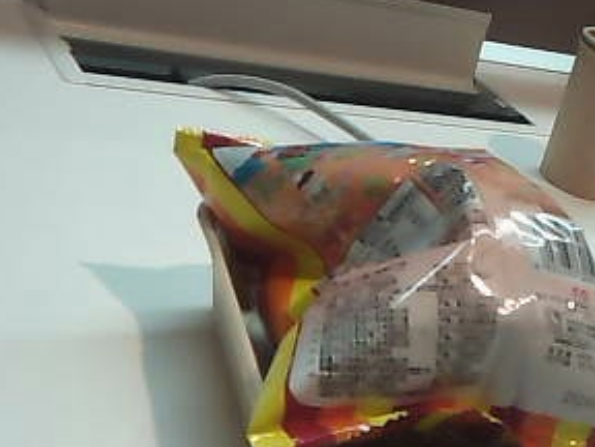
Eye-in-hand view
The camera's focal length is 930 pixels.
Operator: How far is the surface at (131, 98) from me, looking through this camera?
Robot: 57.9 cm.
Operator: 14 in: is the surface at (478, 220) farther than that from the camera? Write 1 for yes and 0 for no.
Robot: 0
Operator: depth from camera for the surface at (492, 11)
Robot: 85.4 cm.
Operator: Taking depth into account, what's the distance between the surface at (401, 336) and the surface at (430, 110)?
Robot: 49.1 cm.
